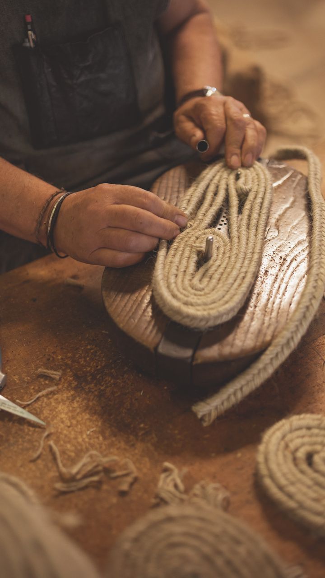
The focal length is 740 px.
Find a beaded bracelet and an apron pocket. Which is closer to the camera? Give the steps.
Beaded bracelet: at (53, 224), depth ~ 92.0 cm
Apron pocket: at (78, 88), depth ~ 103.6 cm
Comparison: 92.0 < 103.6
Closer: beaded bracelet
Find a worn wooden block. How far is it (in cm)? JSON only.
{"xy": [249, 321], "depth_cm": 81.8}
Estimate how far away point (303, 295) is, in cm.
82.2
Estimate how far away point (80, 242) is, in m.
0.89
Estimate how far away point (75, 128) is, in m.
1.06
